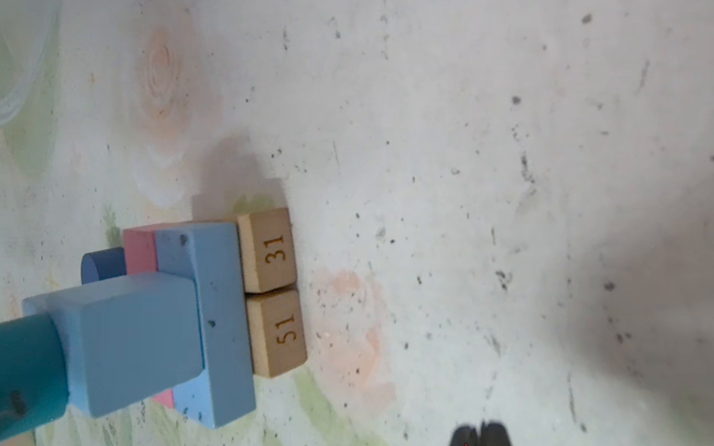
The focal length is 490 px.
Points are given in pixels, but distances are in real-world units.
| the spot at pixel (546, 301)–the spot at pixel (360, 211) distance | 6.5 cm |
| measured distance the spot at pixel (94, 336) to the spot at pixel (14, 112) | 36.5 cm |
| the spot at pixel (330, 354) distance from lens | 17.7 cm |
